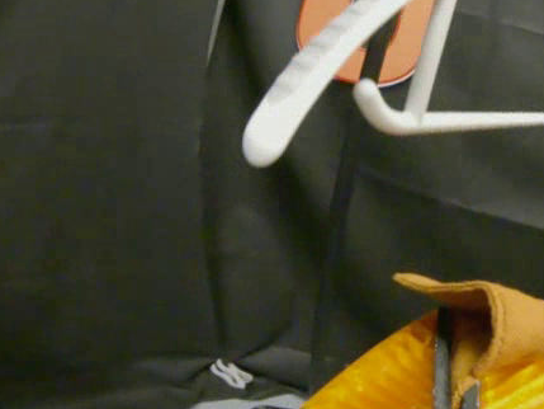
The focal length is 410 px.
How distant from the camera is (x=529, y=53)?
50.0 cm

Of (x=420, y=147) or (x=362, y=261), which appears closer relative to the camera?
(x=420, y=147)

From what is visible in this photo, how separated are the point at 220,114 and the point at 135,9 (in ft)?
1.07

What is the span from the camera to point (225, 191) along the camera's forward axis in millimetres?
928

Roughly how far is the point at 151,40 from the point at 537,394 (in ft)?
2.56

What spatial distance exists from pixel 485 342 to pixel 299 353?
3.601 feet

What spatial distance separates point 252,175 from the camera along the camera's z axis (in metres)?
0.89

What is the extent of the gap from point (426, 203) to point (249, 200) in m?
0.40

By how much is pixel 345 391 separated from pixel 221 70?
83.6 centimetres

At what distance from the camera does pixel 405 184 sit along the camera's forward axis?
2.259 feet

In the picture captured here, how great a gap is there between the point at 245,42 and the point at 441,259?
61.2 centimetres

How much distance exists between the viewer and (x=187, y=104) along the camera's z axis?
80.6 centimetres

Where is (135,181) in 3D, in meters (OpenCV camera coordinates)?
(-0.286, -0.037, 0.799)

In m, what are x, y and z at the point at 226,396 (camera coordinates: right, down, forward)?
(-0.223, 0.660, 1.148)

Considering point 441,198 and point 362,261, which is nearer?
point 441,198

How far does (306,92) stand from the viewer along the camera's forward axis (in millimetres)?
80

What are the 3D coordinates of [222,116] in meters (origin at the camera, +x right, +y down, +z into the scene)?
(-0.116, -0.204, 0.878)

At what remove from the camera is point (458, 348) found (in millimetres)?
102

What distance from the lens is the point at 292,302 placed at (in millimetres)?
1028

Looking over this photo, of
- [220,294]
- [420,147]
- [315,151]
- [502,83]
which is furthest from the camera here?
[220,294]

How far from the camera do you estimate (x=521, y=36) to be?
19.57 inches

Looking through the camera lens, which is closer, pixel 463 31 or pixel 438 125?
pixel 438 125

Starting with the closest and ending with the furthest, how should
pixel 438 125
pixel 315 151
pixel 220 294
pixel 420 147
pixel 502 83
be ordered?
pixel 438 125 < pixel 502 83 < pixel 420 147 < pixel 315 151 < pixel 220 294
